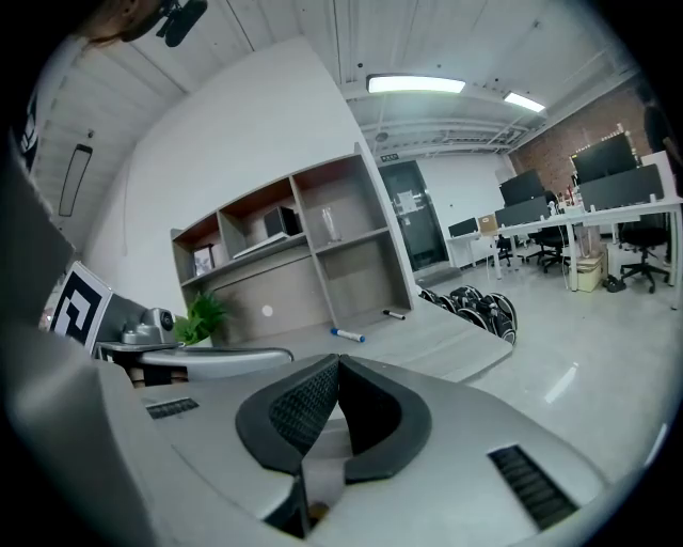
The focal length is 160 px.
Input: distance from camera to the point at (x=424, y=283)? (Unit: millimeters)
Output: It's 2827 millimeters away.
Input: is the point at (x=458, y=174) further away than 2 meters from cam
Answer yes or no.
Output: yes
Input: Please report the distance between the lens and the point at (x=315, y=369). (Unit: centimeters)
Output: The depth is 8.7 centimeters.
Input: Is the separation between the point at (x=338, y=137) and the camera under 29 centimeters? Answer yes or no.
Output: no
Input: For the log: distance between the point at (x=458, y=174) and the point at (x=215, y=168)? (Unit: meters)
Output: The distance is about 4.267 meters.
